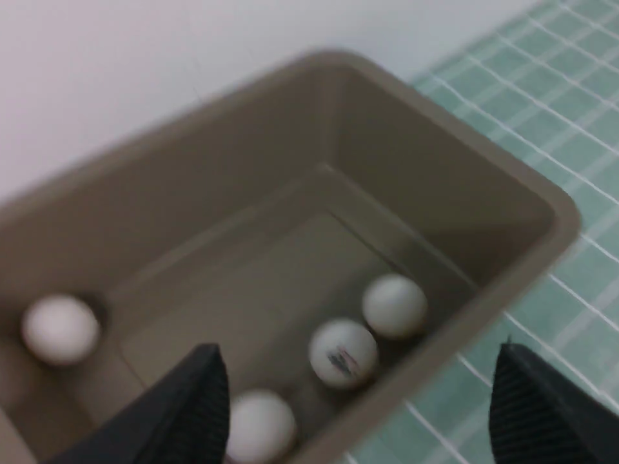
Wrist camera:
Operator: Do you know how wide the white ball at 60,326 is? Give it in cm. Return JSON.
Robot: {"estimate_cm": 4.3}
